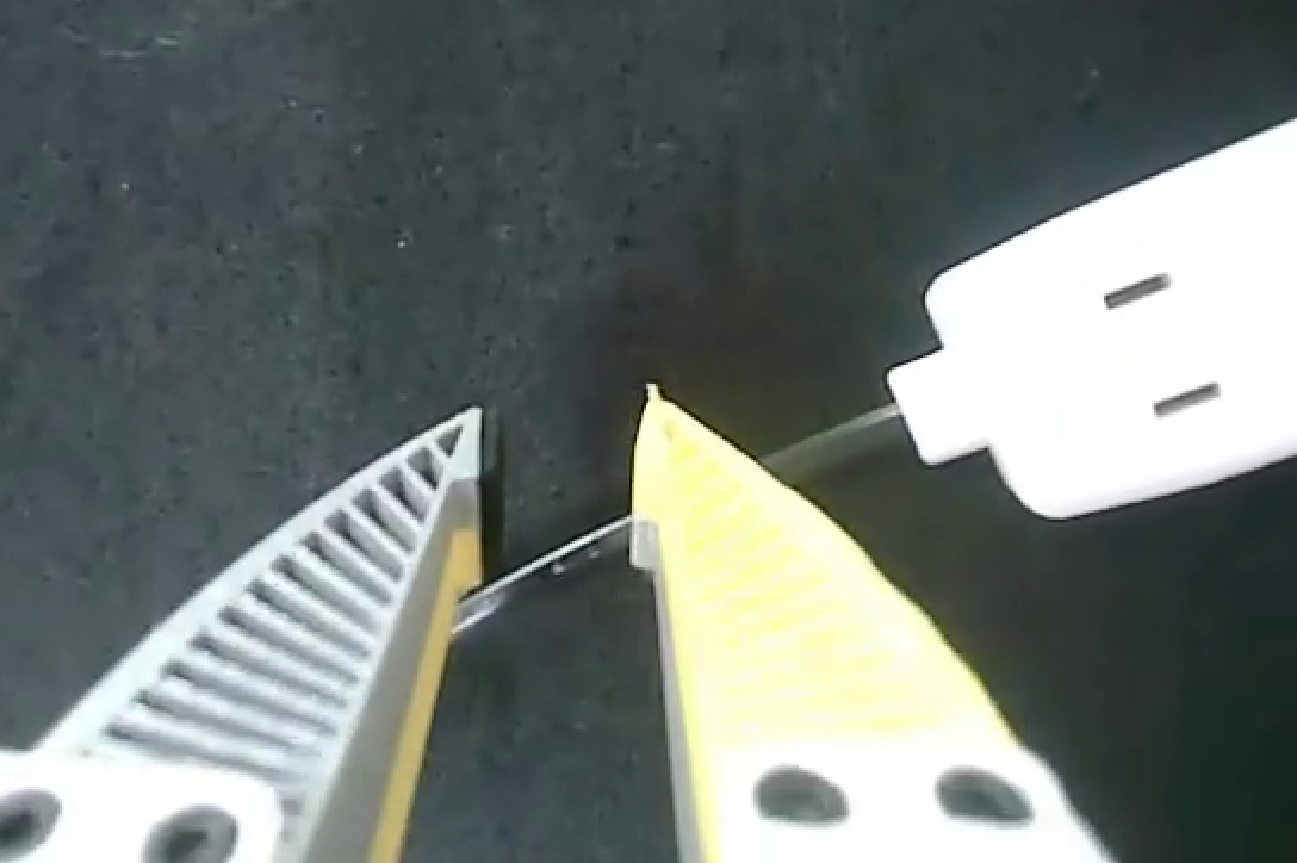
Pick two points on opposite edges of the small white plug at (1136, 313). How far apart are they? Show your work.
Actual size ≈ 3.0 cm
Opposite edges: (1092, 203), (1204, 482)
Size in pixels = √((1204 − 1092)² + (482 − 203)²) = 301 px
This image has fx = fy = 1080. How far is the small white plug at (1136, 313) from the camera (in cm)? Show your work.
Depth = focal length × actual size ÷ size in pixels = 1080 × 3.0 ÷ 301 = 10.8 cm
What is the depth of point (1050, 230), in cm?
11.4
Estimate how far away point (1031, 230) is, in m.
0.126
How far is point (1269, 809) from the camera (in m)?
0.124
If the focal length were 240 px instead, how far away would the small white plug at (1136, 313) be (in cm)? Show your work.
Depth = focal length × actual size ÷ size in pixels = 240 × 3.0 ÷ 301 = 2.4 cm
